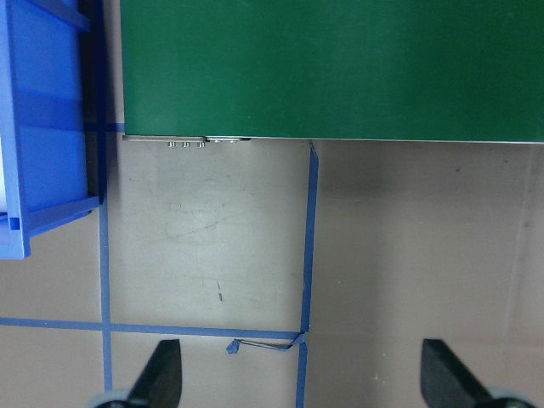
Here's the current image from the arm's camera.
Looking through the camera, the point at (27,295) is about 47.3 centimeters away.
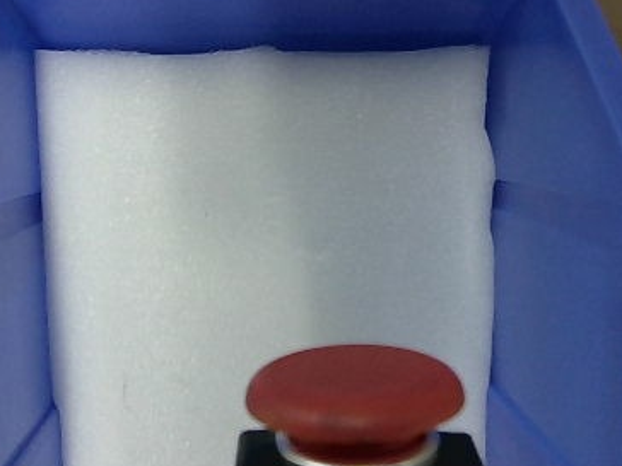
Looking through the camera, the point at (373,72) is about 29.6 centimeters away.
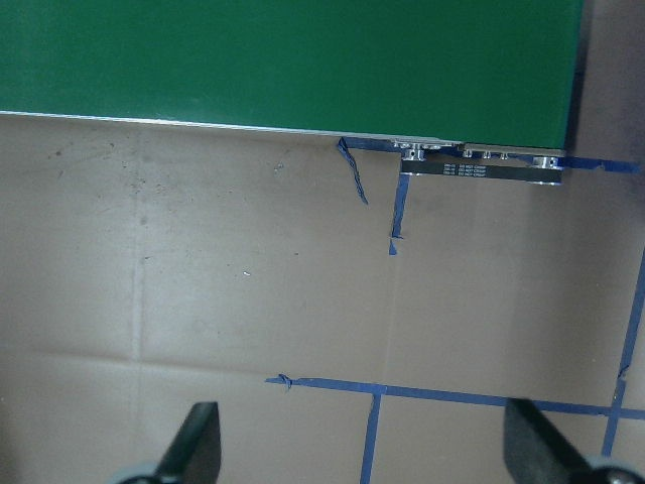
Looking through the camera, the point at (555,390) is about 46.5 centimeters away.
